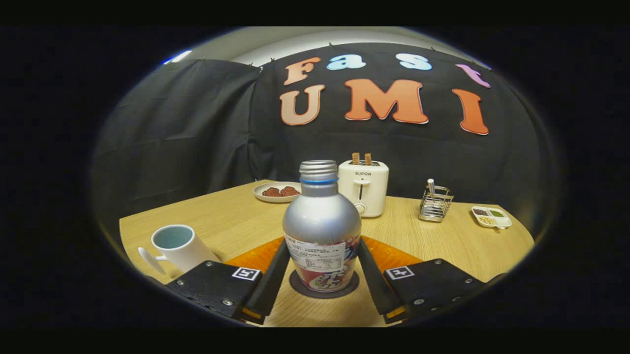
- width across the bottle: 5.9 cm
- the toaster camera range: 38.8 cm
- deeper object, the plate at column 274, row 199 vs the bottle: The plate
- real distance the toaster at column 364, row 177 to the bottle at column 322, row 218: 30.5 cm
